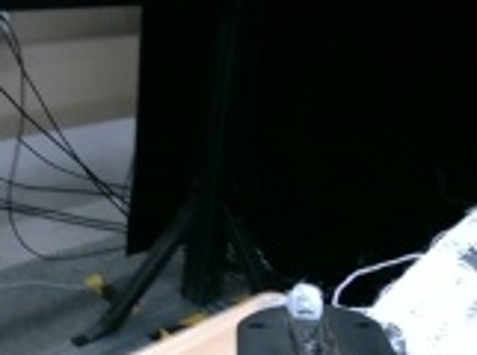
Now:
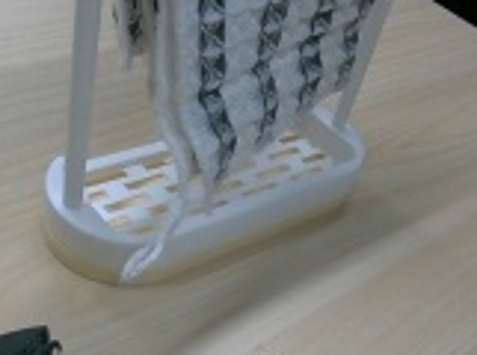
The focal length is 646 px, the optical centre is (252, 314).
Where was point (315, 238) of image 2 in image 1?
out of view
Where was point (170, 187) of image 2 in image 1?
out of view
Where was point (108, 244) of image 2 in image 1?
out of view
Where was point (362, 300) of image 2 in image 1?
out of view
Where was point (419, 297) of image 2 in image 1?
out of view
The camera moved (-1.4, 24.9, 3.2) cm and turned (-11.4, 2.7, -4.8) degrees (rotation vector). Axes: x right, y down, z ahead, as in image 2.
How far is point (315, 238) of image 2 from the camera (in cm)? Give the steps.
In image 1: out of view, so can't triangulate
Depth ~ 31.0 cm
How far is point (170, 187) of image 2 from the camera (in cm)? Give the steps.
In image 1: out of view, so can't triangulate
Depth ~ 28.9 cm
